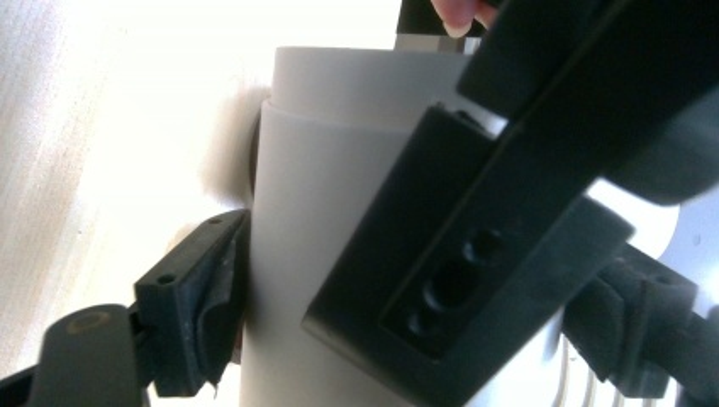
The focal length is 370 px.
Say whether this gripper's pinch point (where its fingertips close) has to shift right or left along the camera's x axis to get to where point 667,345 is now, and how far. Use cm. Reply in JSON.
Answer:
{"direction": "right", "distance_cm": 4.7}

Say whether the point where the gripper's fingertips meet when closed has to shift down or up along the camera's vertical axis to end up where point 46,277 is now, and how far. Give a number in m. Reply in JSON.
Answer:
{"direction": "down", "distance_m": 0.021}

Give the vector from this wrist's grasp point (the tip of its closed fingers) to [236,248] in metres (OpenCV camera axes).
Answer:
(-0.036, 0.003, -0.032)

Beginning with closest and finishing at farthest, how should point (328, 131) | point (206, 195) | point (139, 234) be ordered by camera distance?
point (328, 131) → point (139, 234) → point (206, 195)

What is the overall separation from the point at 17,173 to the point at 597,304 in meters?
0.17

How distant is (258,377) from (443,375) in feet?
0.13

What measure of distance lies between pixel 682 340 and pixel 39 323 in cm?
19.0

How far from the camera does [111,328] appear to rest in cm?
5.7

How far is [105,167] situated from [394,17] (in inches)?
19.02

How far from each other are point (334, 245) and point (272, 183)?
0.056 feet

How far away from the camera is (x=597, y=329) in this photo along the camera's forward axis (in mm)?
74

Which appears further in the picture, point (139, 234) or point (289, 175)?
point (139, 234)

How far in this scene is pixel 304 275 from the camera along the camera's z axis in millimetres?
65

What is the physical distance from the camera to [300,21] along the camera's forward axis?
270mm

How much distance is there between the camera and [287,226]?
65 mm

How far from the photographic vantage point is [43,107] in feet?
0.40

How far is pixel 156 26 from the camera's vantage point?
0.510 feet

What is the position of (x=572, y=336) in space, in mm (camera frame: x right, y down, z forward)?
(48, 30, 82)

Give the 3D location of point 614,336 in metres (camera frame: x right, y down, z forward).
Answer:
(0.049, 0.025, 0.070)

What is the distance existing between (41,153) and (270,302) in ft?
0.36

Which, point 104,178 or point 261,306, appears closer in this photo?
point 261,306

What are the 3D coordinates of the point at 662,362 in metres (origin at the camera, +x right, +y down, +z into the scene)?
(0.055, 0.029, 0.066)

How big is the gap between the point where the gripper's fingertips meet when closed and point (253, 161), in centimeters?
15.3

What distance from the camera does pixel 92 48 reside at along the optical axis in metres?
0.13

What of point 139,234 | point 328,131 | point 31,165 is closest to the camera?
point 328,131

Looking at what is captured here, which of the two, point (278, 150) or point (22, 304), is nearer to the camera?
point (278, 150)

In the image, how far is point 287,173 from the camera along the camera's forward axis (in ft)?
0.21
